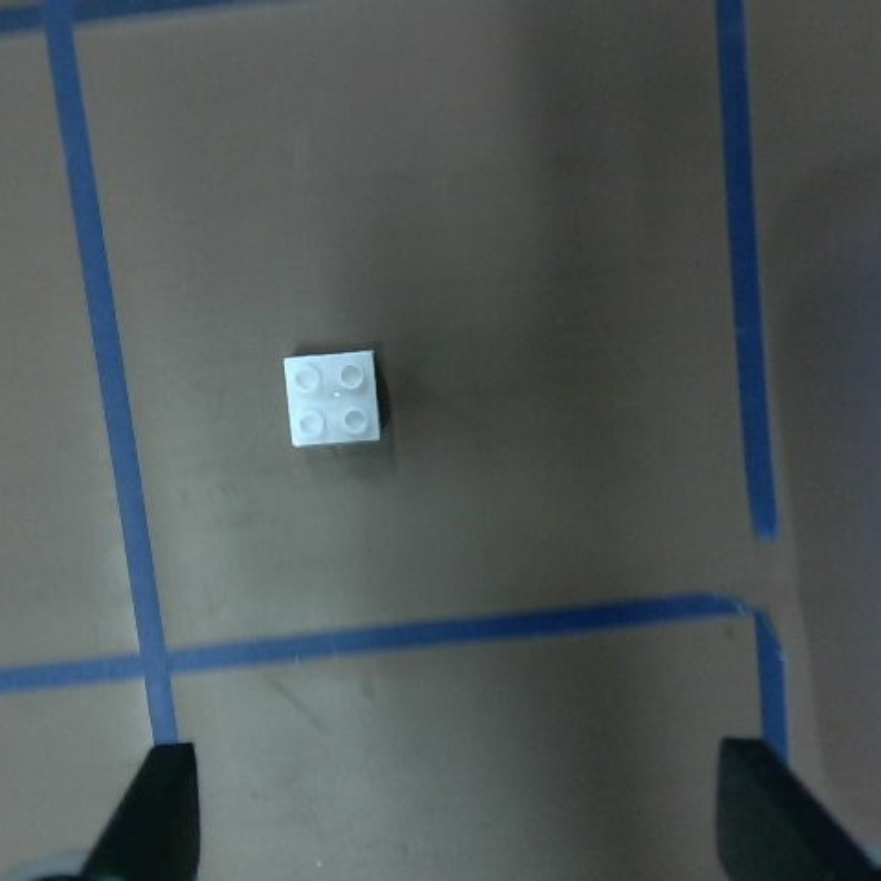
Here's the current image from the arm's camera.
* **fingertip distance (the white block) (inches):** 6
